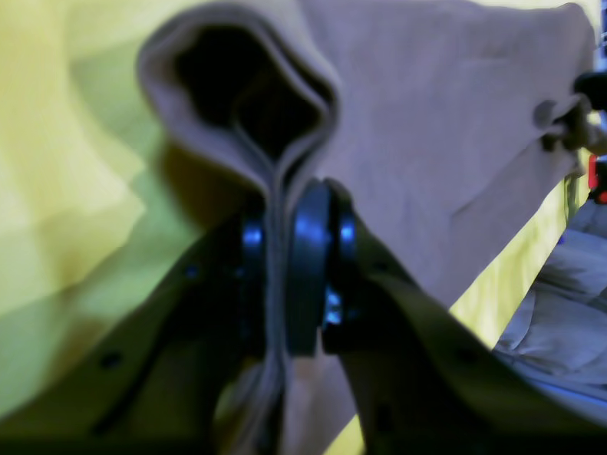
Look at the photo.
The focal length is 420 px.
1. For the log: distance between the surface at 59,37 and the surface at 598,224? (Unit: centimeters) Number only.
128.5
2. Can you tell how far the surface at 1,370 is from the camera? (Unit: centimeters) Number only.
8.8
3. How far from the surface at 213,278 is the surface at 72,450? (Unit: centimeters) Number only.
4.8
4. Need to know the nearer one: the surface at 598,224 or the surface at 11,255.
surface at 11,255
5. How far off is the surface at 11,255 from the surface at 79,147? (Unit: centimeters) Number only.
2.9
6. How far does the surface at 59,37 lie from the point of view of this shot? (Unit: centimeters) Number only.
9.1
